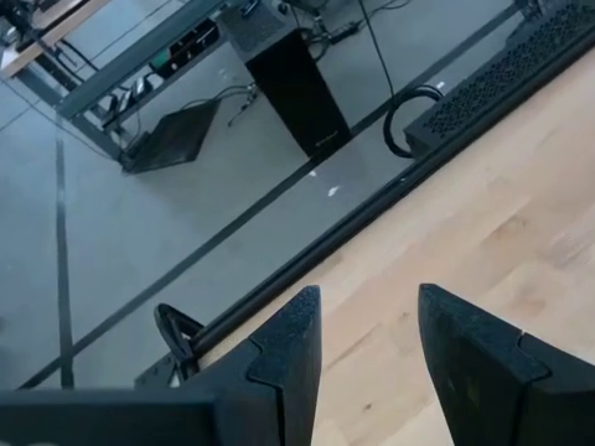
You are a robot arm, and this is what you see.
Is the spot at (372, 57) out past 2.8 metres from the camera?
a) Yes
b) No
b)
Of the spot at (82, 374) and the spot at (112, 134), which is a longer way from the camera?
a) the spot at (112, 134)
b) the spot at (82, 374)
a)
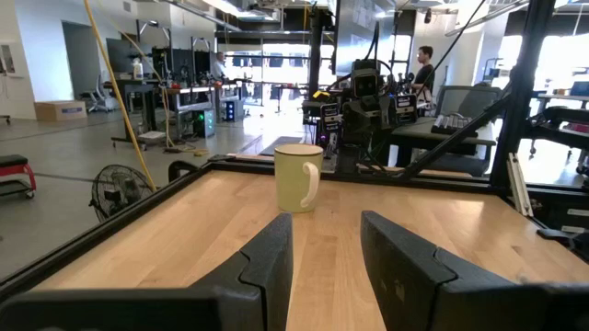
Is the spot at (28, 189) out past 2 metres from the camera?
a) Yes
b) No
a)
Of the spot at (144, 89) and the spot at (285, 46), which is a longer way from the camera?
a) the spot at (285, 46)
b) the spot at (144, 89)
a)
